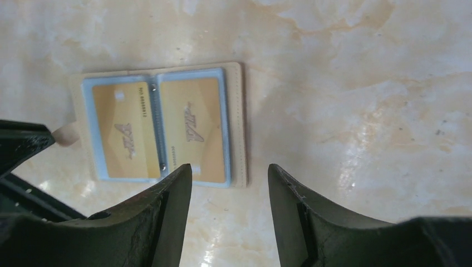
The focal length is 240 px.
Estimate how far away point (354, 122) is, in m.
0.17
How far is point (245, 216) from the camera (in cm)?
21.4
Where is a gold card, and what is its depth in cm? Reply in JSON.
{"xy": [122, 100], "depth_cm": 21.8}
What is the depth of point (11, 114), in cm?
27.1
